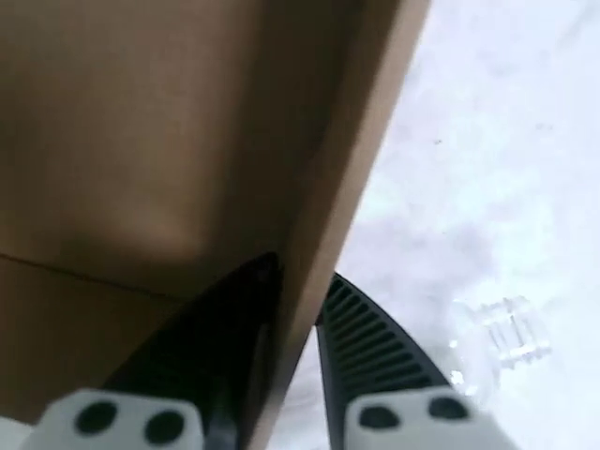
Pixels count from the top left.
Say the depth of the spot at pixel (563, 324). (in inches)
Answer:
6.1 inches
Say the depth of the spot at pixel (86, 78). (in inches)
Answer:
4.5 inches
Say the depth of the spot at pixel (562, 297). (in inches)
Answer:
5.9 inches
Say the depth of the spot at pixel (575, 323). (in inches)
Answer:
6.1 inches
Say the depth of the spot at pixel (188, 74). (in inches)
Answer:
4.5 inches
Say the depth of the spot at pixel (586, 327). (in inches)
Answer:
6.1 inches
